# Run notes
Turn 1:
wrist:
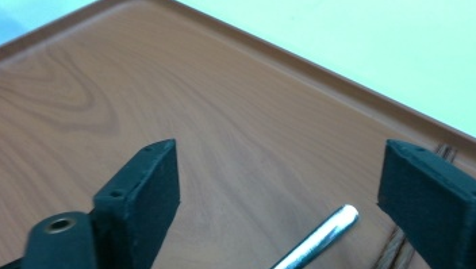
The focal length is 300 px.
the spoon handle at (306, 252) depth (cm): 13.4
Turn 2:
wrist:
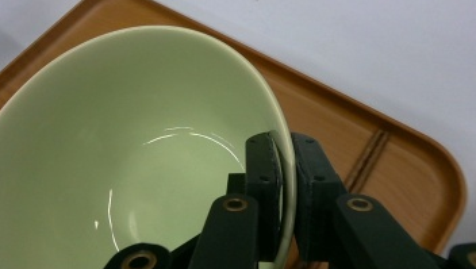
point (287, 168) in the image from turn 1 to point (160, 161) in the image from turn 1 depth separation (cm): 8.0
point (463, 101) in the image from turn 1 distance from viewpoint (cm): 18.2
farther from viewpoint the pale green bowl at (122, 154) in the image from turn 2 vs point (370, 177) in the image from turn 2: point (370, 177) in the image from turn 2
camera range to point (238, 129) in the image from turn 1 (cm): 18.6
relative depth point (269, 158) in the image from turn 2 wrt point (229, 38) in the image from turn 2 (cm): -16.1
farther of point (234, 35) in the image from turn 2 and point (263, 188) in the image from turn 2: point (234, 35) in the image from turn 2
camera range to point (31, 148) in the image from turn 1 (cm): 19.7
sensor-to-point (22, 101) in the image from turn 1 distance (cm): 22.9
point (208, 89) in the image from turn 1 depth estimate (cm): 21.3
